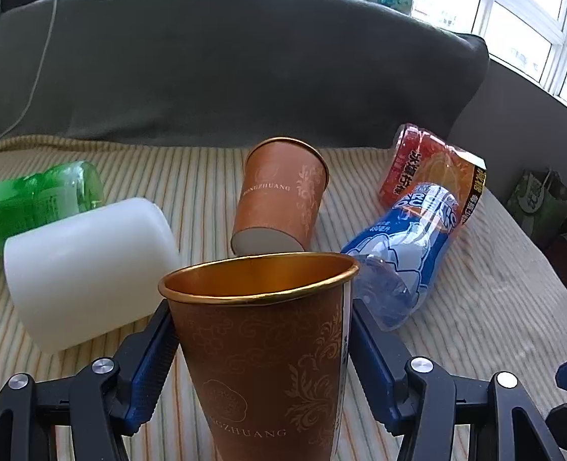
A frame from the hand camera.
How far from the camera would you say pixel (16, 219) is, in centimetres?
Roughly 15.9 cm from the viewpoint.

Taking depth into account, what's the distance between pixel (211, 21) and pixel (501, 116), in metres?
Estimated: 0.517 m.

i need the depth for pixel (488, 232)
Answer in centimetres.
30.5 cm from the camera.

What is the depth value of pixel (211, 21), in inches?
Depth: 11.5 in.

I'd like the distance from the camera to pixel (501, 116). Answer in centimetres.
Around 44.8 cm.

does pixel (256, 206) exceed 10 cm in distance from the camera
Yes.

